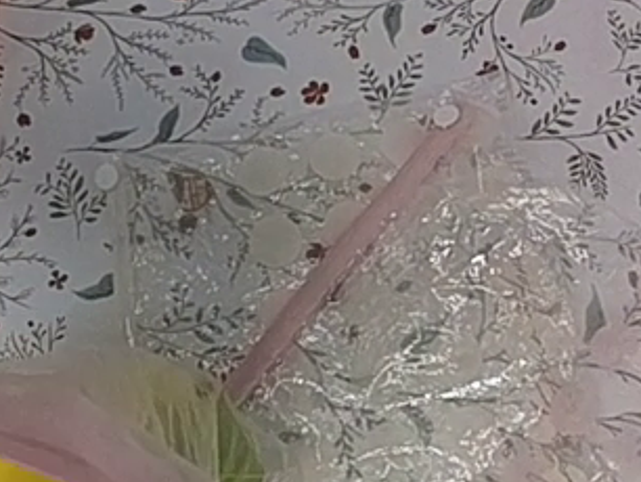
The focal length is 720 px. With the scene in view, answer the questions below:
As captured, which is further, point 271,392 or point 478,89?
point 478,89

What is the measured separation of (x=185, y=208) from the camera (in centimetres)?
41.5

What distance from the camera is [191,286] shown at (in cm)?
40.2

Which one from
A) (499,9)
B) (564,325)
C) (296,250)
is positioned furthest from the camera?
(499,9)

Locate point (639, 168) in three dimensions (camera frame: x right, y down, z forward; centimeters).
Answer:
(19.0, -3.9, 39.4)

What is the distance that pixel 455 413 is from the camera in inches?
14.44

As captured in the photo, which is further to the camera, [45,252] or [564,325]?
[45,252]

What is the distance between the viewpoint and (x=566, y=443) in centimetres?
35.6

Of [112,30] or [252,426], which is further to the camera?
[112,30]

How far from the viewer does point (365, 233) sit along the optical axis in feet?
1.30

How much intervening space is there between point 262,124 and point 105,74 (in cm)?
11.7

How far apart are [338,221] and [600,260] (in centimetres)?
15.1

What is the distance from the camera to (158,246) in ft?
1.35

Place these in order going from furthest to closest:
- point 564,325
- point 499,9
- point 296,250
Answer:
point 499,9 → point 296,250 → point 564,325

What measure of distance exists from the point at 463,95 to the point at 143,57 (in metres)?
0.21

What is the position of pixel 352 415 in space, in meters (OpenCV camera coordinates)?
(0.018, 0.092, 0.372)

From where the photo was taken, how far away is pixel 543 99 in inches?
16.25

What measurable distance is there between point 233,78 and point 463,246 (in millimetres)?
176

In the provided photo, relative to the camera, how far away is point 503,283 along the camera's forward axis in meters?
0.38

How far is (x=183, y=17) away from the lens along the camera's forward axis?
45.6 centimetres

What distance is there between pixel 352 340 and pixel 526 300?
0.10m

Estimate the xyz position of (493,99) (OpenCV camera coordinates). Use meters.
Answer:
(0.105, -0.083, 0.416)

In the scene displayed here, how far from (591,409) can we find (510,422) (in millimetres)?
46
